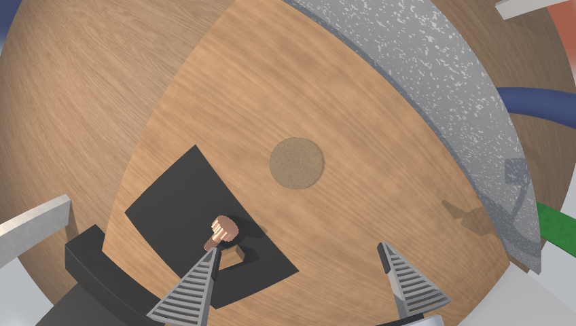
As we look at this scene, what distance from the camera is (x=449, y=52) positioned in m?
0.203

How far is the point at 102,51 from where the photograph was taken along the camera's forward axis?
34.34 inches

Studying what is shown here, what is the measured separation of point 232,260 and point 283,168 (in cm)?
20.9

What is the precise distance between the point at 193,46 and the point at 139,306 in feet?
5.172

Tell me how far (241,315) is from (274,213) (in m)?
0.320

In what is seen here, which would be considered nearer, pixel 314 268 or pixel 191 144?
pixel 191 144

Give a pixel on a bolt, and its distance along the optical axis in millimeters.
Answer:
[222,231], 339 millimeters

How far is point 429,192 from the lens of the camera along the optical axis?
1.283 ft

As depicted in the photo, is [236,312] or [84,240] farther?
[84,240]

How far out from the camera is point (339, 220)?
394 millimetres

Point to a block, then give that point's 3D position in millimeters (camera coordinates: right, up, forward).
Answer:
[231,257], at (-110, -183, 376)

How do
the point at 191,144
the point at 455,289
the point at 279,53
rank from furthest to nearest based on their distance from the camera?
the point at 455,289, the point at 191,144, the point at 279,53

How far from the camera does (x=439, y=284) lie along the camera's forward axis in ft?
1.492

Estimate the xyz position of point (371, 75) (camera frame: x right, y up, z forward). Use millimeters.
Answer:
(153, 159, 343)

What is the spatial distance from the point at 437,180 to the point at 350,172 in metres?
0.216

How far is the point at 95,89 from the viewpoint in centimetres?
91.9

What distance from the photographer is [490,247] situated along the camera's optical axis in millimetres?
445

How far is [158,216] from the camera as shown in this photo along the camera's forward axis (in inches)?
15.05

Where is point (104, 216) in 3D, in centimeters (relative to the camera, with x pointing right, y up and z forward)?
(-130.9, -38.6, 108.5)

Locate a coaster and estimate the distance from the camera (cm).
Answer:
(295, 163), 36.6 cm
